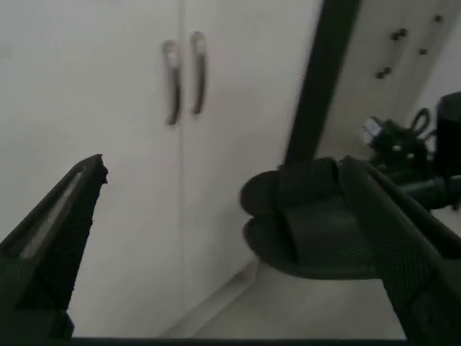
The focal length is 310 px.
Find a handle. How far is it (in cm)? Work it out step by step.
Pixel: (198, 38)
Edge pixels: (198, 32), (198, 113)
Apparent size = 113 - 32 = 81 px
Physical size ≈ 6.8 cm
Distance from the camera = focal length * physical size / apparent size = 310 * 6.8 / 81 = 26.0 cm
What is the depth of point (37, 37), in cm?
17.5
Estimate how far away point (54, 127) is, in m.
0.203
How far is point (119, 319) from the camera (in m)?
0.362
